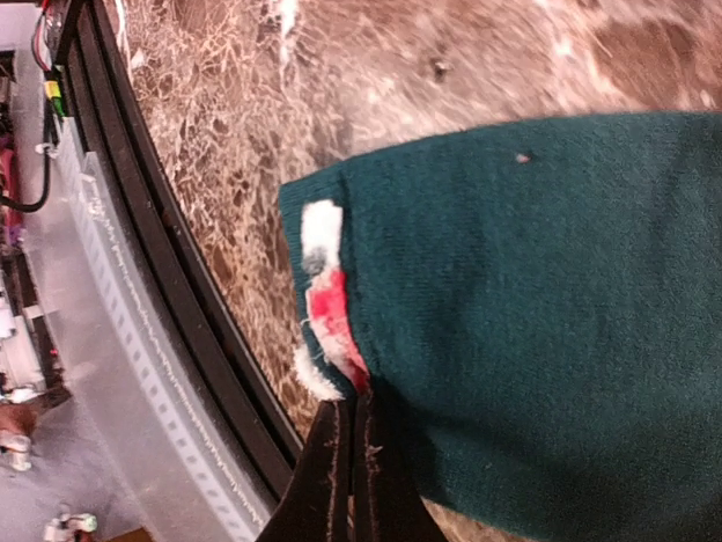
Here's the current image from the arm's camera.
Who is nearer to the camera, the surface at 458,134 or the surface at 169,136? That would be the surface at 458,134.
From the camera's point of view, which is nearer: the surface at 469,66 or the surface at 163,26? That would be the surface at 469,66.
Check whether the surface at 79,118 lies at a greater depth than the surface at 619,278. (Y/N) Y
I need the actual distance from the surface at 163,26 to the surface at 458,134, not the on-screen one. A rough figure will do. About 12 cm.
